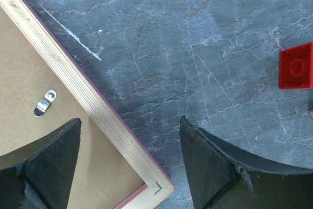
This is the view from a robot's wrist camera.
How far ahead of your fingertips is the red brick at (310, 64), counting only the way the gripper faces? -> Around 29 mm forward.
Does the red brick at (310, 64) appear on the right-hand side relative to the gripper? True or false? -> True
